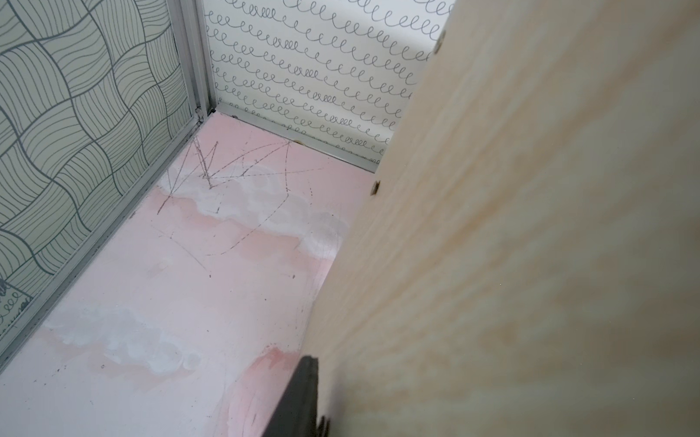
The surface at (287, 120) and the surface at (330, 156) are 9.9 cm apart.
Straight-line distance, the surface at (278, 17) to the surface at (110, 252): 33.3 cm.
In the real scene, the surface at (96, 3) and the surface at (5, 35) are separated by 8.9 cm, point to point.
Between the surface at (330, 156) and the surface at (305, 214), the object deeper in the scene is the surface at (330, 156).
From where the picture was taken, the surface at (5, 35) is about 21.8 cm away.
